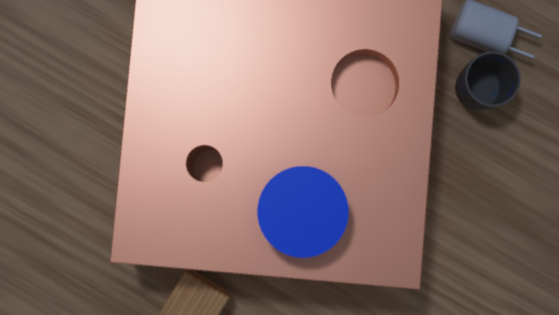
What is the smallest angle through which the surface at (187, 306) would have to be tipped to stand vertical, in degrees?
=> 90°
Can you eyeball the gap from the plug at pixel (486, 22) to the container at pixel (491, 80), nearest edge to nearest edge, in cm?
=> 0.6 cm
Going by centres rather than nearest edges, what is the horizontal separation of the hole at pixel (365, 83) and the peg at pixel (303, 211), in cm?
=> 7.3 cm
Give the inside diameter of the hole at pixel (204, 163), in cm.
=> 1.9 cm
